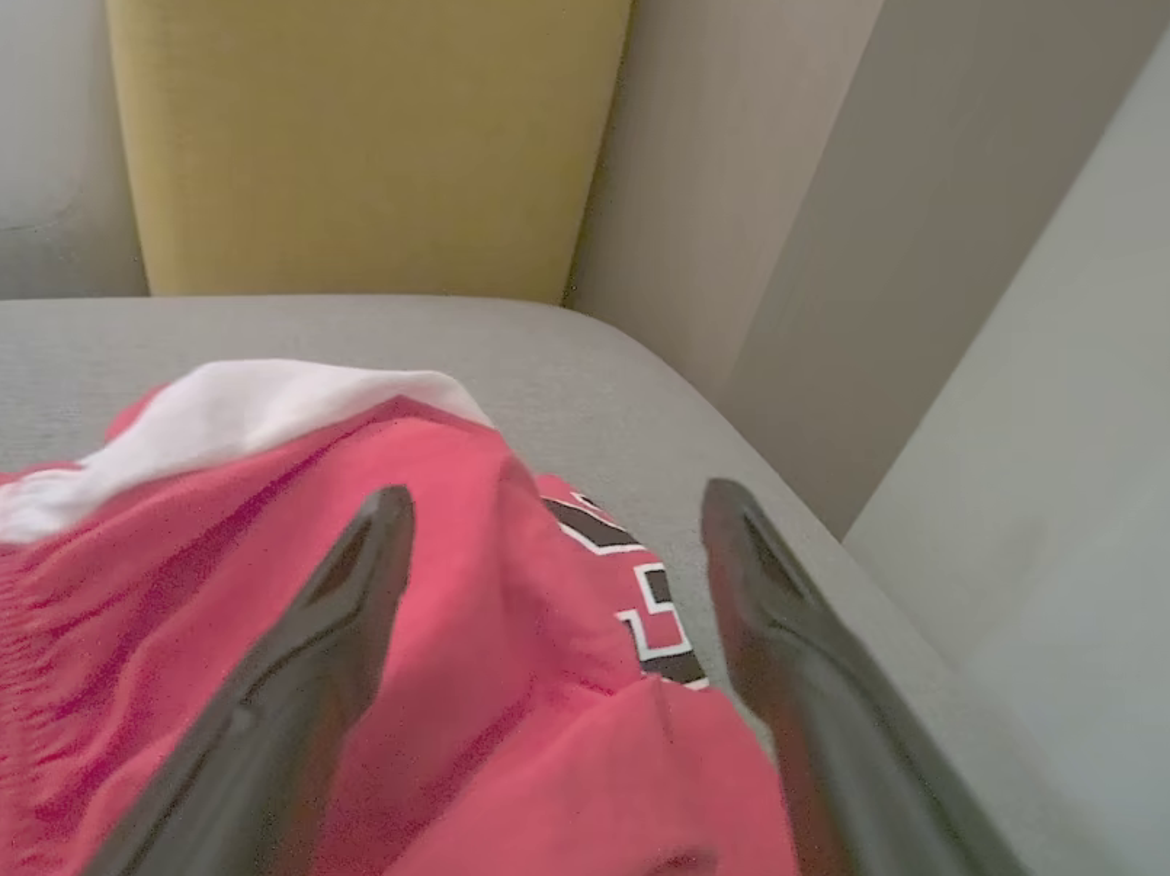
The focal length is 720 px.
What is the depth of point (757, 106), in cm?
40.9
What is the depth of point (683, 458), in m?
0.339
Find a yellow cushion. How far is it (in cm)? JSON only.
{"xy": [368, 15], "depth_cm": 39.0}
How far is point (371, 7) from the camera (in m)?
0.387
